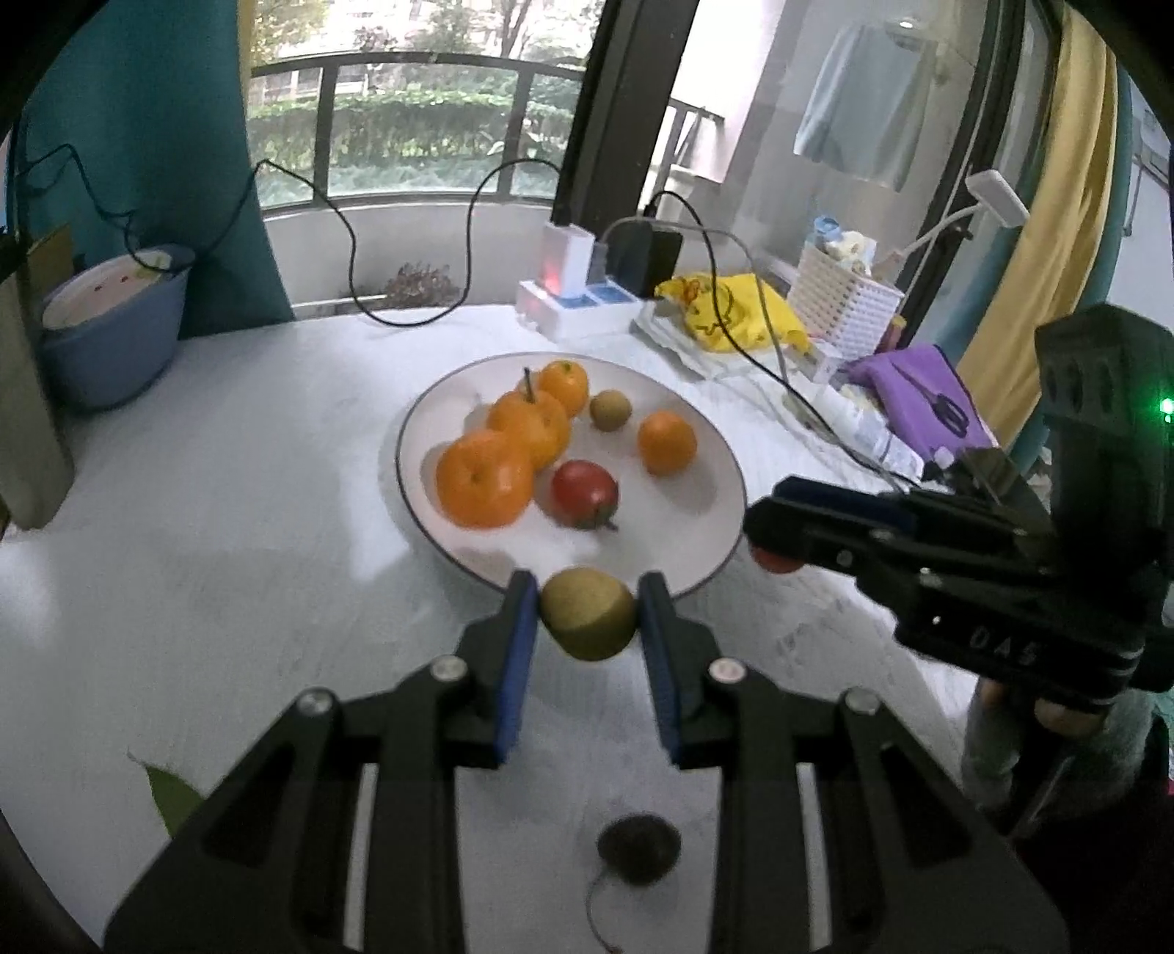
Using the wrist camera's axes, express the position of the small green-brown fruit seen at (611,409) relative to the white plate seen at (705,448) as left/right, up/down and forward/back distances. 5.4 centimeters left; 2.3 centimeters up; 0.9 centimeters forward
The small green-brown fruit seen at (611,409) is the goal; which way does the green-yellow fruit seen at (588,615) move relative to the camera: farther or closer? Farther
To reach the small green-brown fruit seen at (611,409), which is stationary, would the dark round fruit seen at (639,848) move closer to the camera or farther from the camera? Farther
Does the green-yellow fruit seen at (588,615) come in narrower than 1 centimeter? No
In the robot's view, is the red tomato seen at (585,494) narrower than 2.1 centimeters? No
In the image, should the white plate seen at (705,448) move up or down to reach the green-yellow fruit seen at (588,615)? Down
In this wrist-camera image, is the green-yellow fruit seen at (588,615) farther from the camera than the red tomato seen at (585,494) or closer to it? Closer
